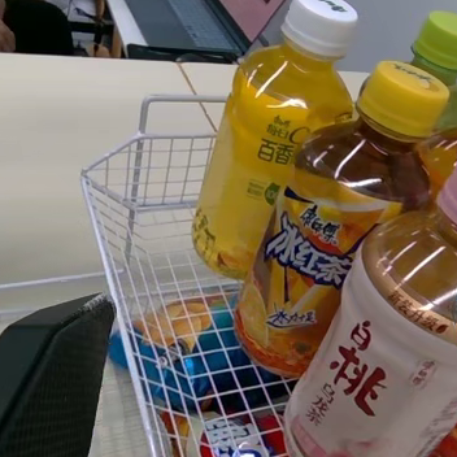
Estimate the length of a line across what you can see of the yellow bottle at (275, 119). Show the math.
Physical span ≈ 16.4 cm
Endpoints: (193, 244), (351, 6)
Span in the image = √((351 - 193)² + (244 - 6)²) = 286 px
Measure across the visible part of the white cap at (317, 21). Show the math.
Physical span ≈ 3.1 cm
Endpoints: (289, 11), (352, 35)
Span in the image = √((352 - 289)² + (35 - 11)²) = 67 px
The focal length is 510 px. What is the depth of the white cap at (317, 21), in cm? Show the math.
Depth = focal length · physical span / span in the image = 510 · 3.1 / 67 = 23.6 cm
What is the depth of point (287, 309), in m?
0.251
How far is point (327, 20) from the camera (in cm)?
22.6
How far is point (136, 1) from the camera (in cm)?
131.9
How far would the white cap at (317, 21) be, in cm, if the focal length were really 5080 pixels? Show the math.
Depth = focal length · physical span / span in the image = 5080 · 3.1 / 67 = 235.0 cm
